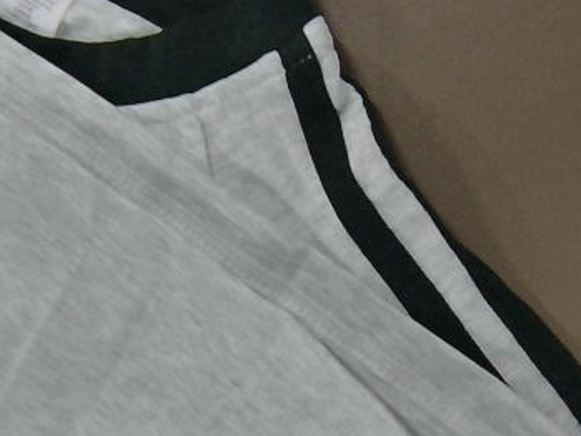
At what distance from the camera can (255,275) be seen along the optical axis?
9.41 inches

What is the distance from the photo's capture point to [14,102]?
0.256 meters

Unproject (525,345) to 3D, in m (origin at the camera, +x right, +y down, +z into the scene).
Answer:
(0.068, 0.037, 0.221)

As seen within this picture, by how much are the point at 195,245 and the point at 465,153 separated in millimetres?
87

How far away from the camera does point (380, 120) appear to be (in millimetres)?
230

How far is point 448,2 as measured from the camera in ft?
0.736

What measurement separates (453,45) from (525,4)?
0.073 ft

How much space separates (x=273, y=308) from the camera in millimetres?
238

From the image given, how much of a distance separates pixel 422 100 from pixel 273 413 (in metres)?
0.106

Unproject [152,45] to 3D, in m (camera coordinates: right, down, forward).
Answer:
(-0.043, -0.054, 0.245)

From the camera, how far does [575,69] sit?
8.53 inches

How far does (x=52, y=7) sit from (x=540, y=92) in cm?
15.4

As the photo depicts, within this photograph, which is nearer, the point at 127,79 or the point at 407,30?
the point at 407,30

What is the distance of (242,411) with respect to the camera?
0.793ft

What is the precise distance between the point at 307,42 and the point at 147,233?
0.078 m

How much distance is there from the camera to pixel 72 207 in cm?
25.3

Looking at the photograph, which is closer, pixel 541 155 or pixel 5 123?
pixel 541 155

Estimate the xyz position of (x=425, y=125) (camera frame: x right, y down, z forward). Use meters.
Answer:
(0.040, -0.027, 0.227)

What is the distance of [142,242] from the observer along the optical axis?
248 millimetres

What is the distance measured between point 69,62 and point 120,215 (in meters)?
0.052

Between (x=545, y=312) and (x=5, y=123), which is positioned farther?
(x=5, y=123)
